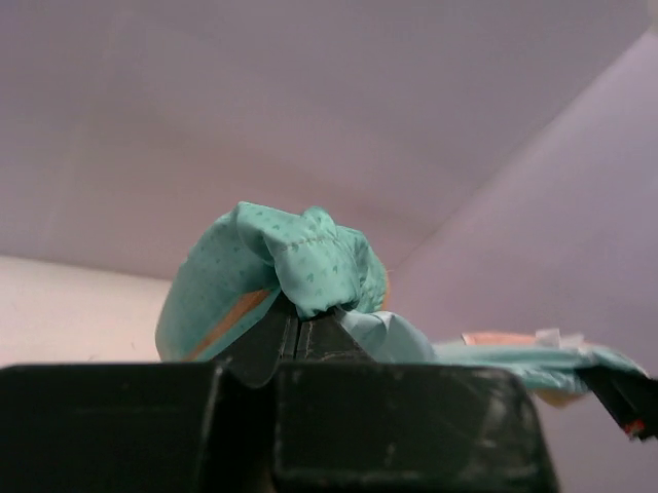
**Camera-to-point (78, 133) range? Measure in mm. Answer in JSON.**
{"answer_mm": 594}

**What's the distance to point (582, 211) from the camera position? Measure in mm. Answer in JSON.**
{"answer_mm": 799}

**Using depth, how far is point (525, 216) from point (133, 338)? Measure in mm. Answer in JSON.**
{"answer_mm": 853}

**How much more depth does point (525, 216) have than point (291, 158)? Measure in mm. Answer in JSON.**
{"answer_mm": 138}

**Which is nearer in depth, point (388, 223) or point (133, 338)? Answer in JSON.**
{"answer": "point (133, 338)"}

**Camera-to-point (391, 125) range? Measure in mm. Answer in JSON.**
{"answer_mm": 763}

